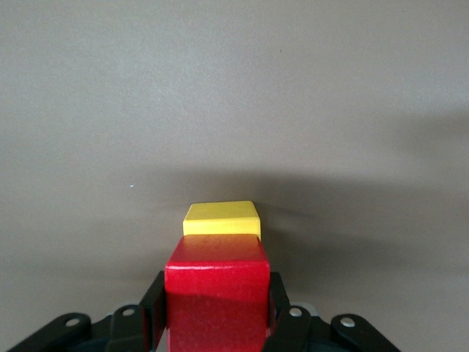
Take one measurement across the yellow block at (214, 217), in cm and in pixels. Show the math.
Real span: about 5.0 cm
Edges: (185, 217), (259, 219)
Apparent span = sqrt((259 - 185)^2 + (219 - 217)^2) = 74 px
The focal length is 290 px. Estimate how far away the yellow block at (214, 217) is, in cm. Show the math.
Depth = focal length * real span / apparent span = 290 * 5.0 / 74 = 19.6 cm
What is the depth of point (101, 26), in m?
0.205
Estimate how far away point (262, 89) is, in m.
0.218
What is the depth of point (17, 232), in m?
0.226
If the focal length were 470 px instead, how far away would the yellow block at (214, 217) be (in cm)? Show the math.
Depth = focal length * real span / apparent span = 470 * 5.0 / 74 = 31.8 cm
